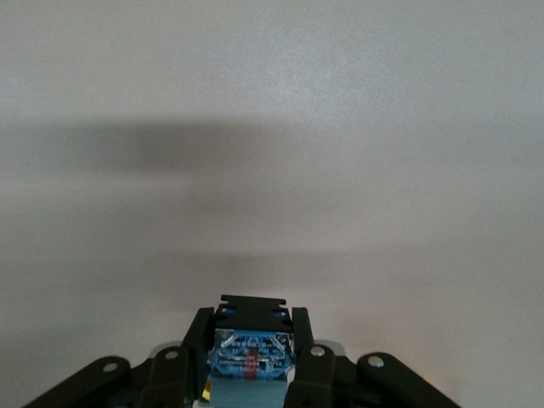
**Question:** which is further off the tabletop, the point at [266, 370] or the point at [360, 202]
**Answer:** point at [266, 370]

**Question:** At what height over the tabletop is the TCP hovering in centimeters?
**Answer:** 6.8

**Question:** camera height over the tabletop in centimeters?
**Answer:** 21.0

